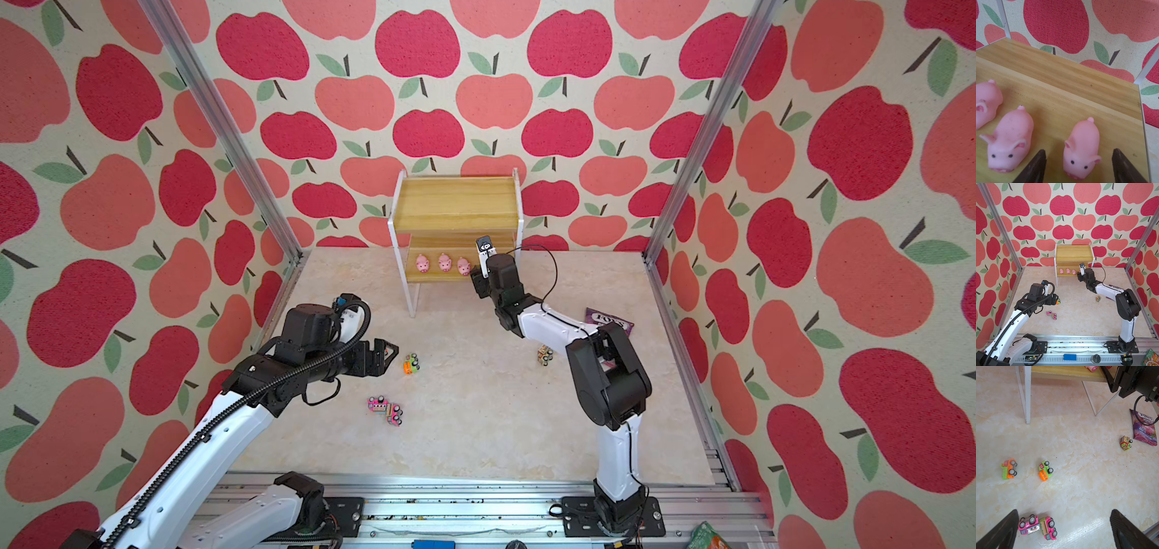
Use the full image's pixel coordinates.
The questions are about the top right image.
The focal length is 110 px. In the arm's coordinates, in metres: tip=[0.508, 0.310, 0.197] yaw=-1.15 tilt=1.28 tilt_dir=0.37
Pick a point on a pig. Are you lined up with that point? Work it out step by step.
Pig: pixel (1082, 134)
Going straight down, the gripper lands at: (1077, 154)
Error right in the image: about 0.003 m
Error up in the image: about 0.013 m
Image right, in the arm's axes = (cos(yaw), sin(yaw)) = (cos(-1.15), sin(-1.15)) = (0.408, -0.913)
Image up, in the arm's axes = (-sin(yaw), cos(yaw)) = (0.913, 0.408)
Move = error right * image right + error up * image up = 0.003 * (0.408, -0.913) + 0.013 * (0.913, 0.408) = (0.013, 0.003) m
Goal = tip + move = (0.508, 0.310) + (0.013, 0.003) = (0.521, 0.313) m
Distance to move = sqrt(0.013^2 + 0.003^2) = 0.013 m
Lined up (within 0.02 m)? 0.013 < 0.02, so yes
